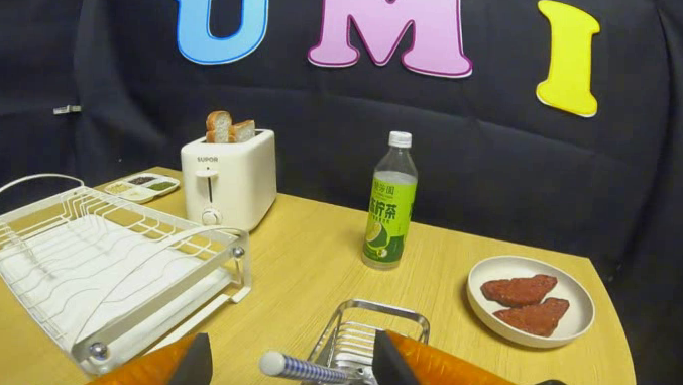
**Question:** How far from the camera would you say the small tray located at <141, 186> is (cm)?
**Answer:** 62.6 centimeters

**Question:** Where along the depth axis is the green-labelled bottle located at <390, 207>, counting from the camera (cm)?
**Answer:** 42.6 centimeters

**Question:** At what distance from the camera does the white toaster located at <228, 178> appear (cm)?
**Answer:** 45.9 centimeters

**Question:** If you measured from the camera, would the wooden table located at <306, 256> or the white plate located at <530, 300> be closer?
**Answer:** The white plate

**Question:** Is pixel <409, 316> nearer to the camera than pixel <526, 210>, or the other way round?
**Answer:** Pixel <409, 316>

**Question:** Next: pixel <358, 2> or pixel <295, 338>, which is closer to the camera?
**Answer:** Pixel <295, 338>

